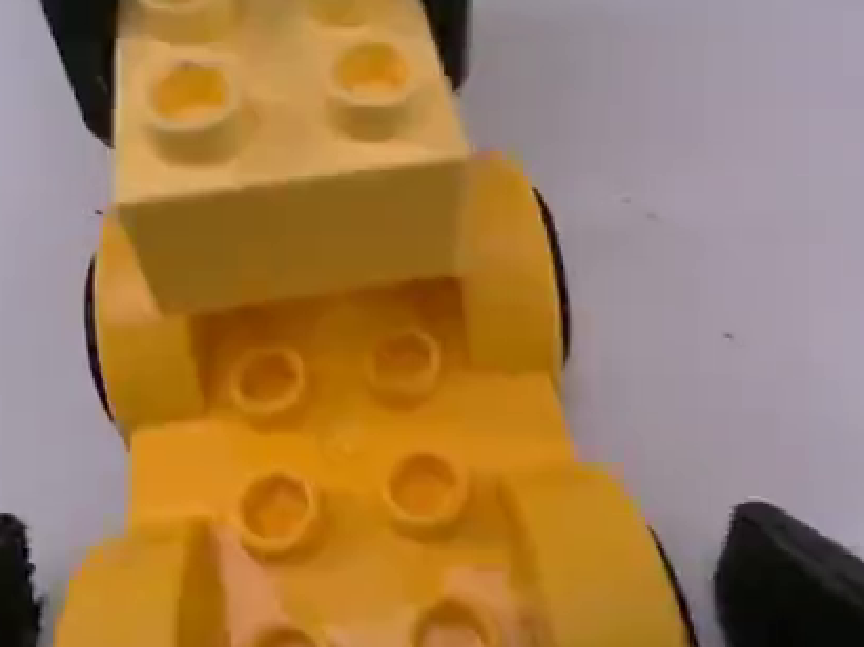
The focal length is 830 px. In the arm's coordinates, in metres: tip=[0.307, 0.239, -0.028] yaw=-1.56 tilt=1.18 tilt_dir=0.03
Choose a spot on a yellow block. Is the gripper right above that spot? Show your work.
Yellow block: pixel (312, 234)
Going straight down, the gripper lands at: (380, 555)
Offset right in the image ≈ -0.004 m
Offset up in the image ≈ 0.017 m
Image right, in the arm's axes = (cos(yaw), sin(yaw)) = (cos(-1.56), sin(-1.56)) = (0.011, -1.000)
Image up, in the arm's axes = (-sin(yaw), cos(yaw)) = (1.000, 0.011)
Move = offset right * image right + offset up * image up = -0.004 * (0.011, -1.000) + 0.017 * (1.000, 0.011) = (0.017, 0.004) m
Target = tip + move = (0.307, 0.239) + (0.017, 0.004) = (0.324, 0.243) m
Distance to move = sqrt(0.017^2 + 0.004^2) = 0.017 m
Lined up (within 0.02 m)? 0.017 < 0.02, so yes
